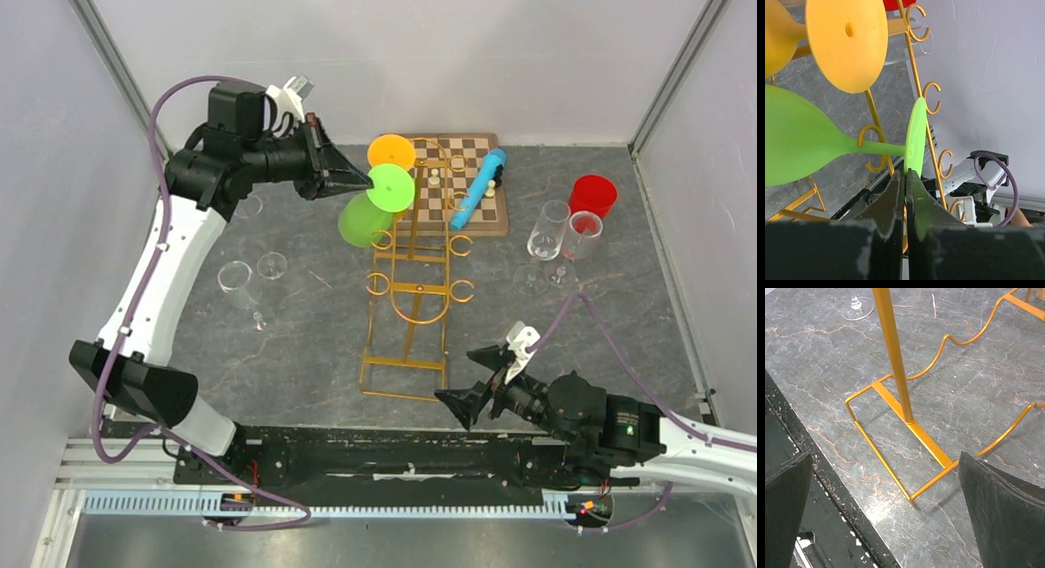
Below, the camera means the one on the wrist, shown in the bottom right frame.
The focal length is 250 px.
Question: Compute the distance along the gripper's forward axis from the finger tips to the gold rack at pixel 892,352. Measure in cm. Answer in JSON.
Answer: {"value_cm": 8.4}

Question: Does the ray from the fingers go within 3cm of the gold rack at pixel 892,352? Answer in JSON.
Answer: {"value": true}

